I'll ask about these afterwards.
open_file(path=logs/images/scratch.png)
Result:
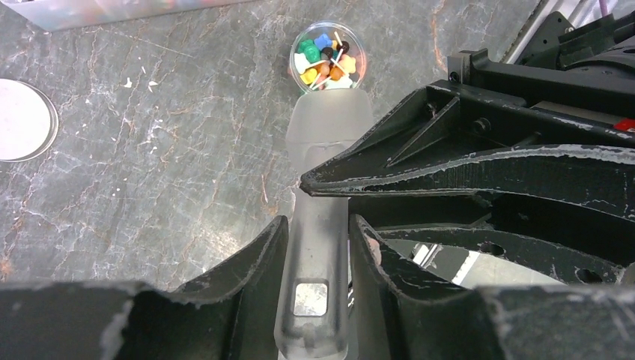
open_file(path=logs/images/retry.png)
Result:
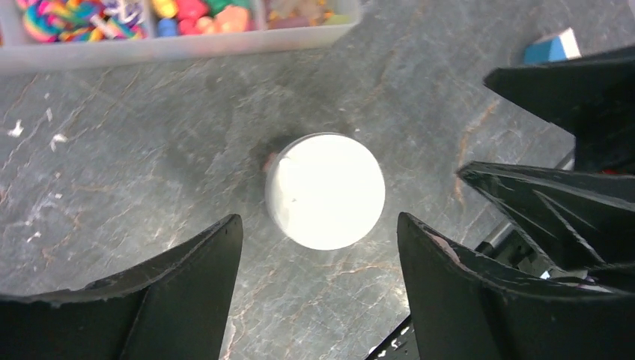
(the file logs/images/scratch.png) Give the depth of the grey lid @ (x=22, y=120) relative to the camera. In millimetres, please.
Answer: 329 millimeters or so.
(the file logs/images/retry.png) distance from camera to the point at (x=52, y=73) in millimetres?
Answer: That's 228 millimeters.
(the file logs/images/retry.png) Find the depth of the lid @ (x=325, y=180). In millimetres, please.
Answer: It's 229 millimeters away.
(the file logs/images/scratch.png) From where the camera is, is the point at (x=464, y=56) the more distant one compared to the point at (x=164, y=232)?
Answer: Nope.
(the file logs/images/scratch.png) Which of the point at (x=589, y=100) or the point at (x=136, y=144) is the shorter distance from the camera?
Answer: The point at (x=589, y=100) is nearer.
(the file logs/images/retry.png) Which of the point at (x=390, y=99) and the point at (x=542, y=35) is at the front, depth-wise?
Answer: The point at (x=390, y=99) is nearer.
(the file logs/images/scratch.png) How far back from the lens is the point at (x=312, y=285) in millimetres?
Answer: 118 millimeters.
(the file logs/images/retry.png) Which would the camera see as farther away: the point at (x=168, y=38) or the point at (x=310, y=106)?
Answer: The point at (x=310, y=106), by depth.
